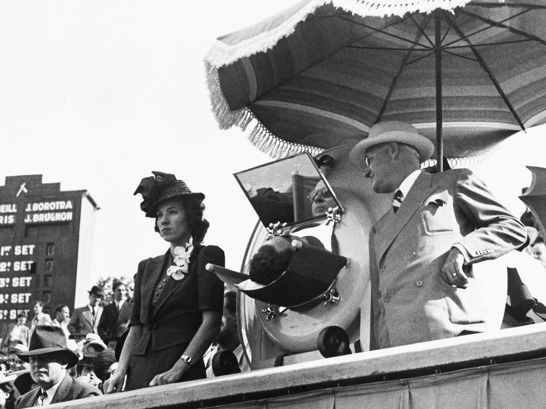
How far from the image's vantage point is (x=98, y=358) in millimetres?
8910

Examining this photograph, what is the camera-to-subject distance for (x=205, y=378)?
19.8 feet

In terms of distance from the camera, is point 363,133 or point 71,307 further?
point 71,307

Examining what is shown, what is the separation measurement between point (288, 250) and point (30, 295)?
90.8ft

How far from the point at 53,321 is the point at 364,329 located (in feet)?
39.4

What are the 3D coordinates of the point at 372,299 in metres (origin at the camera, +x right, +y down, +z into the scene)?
(0.53, 0.51, 5.87)

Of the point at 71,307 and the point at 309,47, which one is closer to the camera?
the point at 309,47

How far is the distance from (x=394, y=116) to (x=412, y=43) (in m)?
0.73

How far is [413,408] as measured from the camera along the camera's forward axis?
4759 millimetres

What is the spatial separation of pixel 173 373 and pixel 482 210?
1.89m

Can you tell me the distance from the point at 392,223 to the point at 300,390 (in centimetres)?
103

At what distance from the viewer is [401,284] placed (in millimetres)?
5435

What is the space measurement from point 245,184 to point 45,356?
7.06 ft

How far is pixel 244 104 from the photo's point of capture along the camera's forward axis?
24.0 feet

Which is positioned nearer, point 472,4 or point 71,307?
point 472,4

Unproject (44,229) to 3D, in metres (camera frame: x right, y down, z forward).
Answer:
(-7.07, 0.76, 34.32)

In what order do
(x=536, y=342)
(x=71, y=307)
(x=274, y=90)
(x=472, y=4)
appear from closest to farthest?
(x=536, y=342) < (x=472, y=4) < (x=274, y=90) < (x=71, y=307)

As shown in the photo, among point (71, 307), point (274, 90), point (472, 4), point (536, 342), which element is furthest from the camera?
point (71, 307)

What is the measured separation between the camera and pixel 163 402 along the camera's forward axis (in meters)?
5.71

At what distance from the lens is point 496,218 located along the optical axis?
17.7 feet

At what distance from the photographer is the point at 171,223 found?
6520mm

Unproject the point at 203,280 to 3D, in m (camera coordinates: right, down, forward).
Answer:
(-0.40, 0.43, 6.25)

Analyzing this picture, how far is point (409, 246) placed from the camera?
552 centimetres
